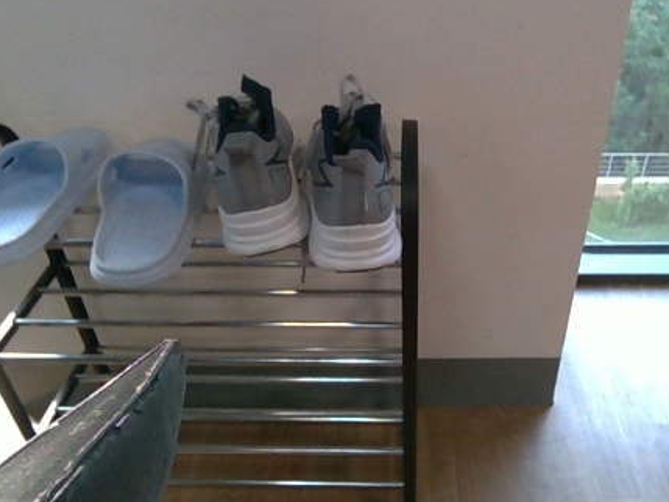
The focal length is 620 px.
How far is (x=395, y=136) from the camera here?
586 mm

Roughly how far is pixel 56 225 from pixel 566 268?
53.4 centimetres

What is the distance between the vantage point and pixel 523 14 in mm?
540

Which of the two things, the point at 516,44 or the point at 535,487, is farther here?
the point at 535,487

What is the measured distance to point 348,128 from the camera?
1.615 ft

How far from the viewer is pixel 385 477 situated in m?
0.84

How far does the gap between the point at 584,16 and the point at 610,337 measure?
691 mm

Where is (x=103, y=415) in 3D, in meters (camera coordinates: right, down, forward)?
(-0.029, 0.021, 0.082)

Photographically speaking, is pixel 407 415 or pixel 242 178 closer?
pixel 242 178

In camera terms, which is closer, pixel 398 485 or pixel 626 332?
pixel 398 485

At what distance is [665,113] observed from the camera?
101.8 centimetres

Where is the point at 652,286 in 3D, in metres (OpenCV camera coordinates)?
(0.625, 0.070, 1.169)

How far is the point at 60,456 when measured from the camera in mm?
75

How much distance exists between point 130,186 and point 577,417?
0.74 m

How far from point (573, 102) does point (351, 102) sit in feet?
0.76

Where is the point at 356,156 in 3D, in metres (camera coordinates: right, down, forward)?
(0.018, -0.073, 0.481)

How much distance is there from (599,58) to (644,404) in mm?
634

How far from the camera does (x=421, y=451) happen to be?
0.90 meters

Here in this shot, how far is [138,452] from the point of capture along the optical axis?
0.09 meters

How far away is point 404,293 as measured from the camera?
1.780 ft

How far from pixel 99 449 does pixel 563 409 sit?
984 mm

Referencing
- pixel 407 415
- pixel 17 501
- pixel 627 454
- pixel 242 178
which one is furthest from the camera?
pixel 627 454

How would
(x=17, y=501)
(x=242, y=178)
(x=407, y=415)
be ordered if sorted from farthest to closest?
(x=407, y=415) → (x=242, y=178) → (x=17, y=501)
